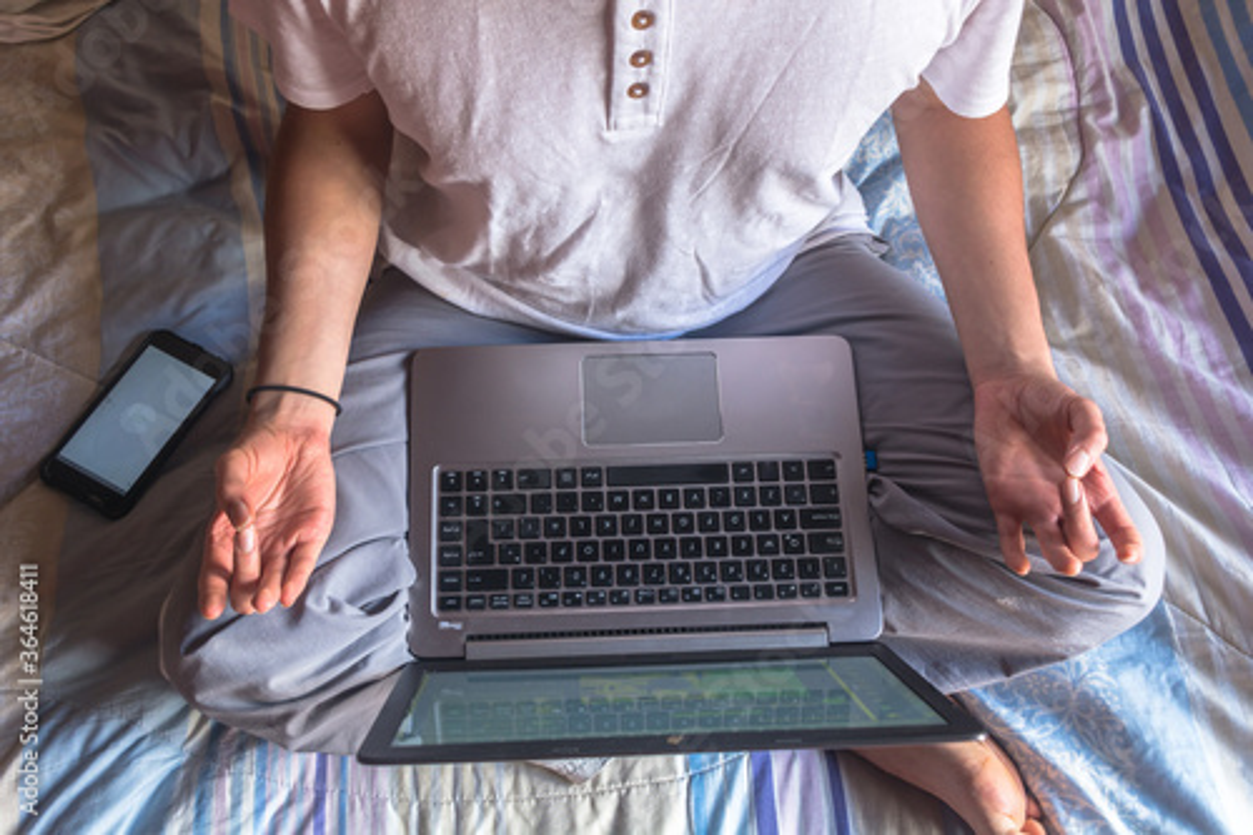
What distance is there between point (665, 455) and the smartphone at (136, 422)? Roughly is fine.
44 cm
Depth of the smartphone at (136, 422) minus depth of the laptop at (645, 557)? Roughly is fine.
15 cm
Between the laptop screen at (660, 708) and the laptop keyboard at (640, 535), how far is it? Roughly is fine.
13 cm
